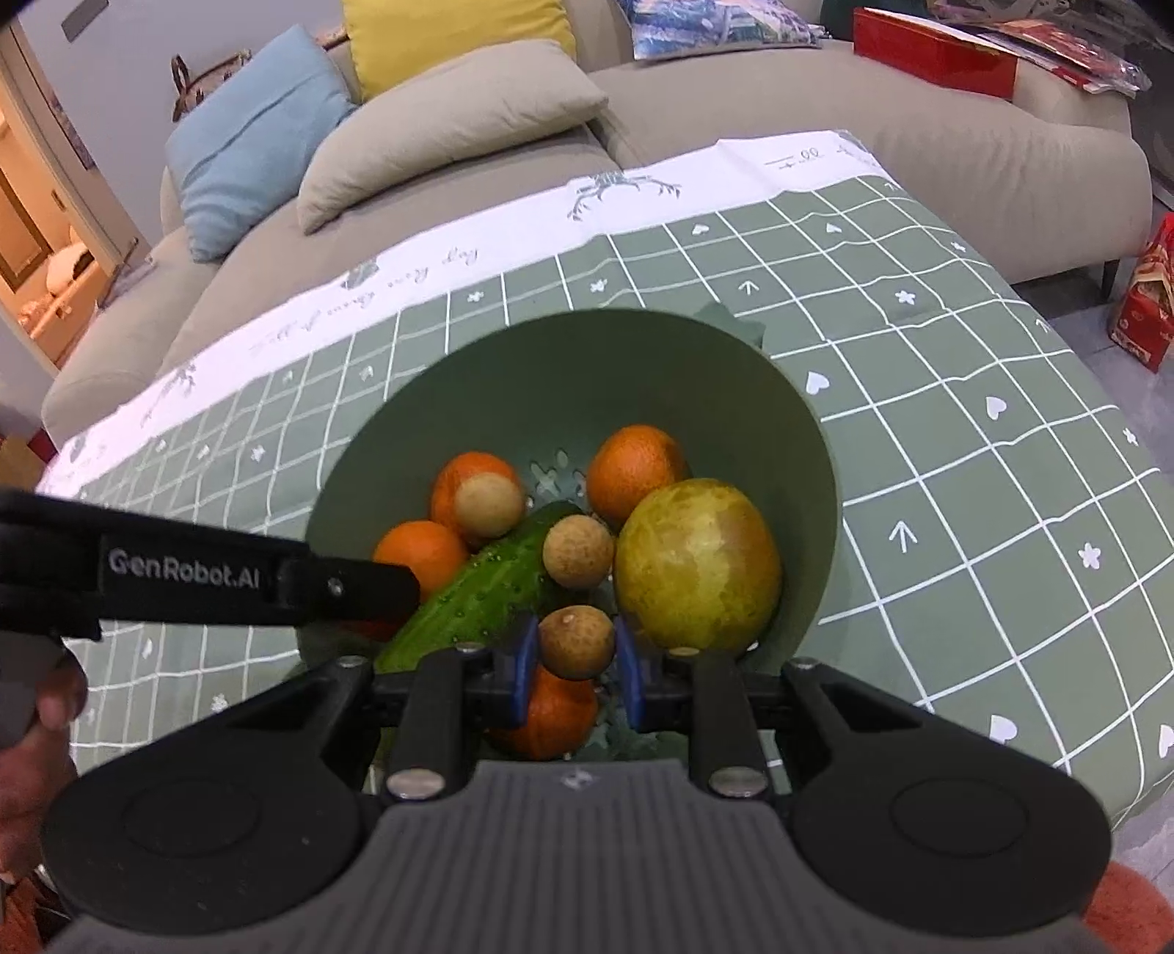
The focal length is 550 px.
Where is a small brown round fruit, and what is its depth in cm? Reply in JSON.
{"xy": [577, 637], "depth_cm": 13.7}
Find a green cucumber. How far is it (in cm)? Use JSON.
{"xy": [507, 577], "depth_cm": 19.0}
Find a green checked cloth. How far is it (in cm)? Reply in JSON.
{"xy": [1000, 588], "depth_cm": 18.3}
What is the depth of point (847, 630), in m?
0.200
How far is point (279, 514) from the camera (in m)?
0.332
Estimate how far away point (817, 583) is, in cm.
14.5
